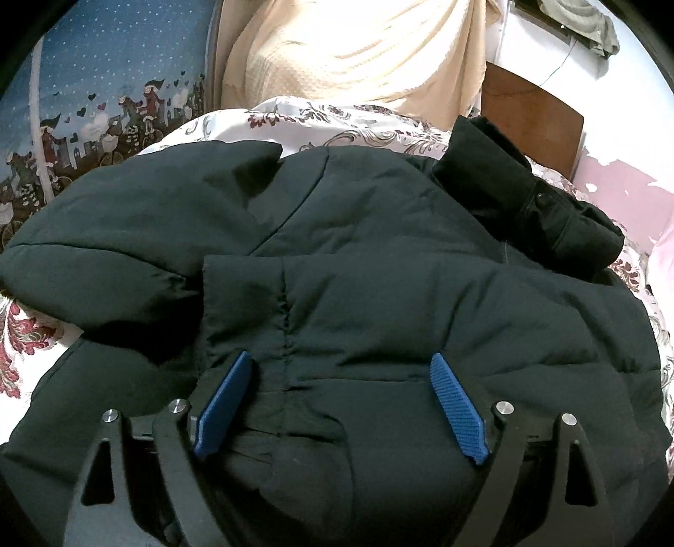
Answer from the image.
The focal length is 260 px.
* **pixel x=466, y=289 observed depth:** 13.1 centimeters
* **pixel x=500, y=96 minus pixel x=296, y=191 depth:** 74.4 centimeters
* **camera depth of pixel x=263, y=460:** 7.6 centimeters
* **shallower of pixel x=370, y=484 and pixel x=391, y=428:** Pixel x=370, y=484
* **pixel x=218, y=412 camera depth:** 7.2 centimeters
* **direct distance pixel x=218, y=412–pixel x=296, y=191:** 16.0 centimeters
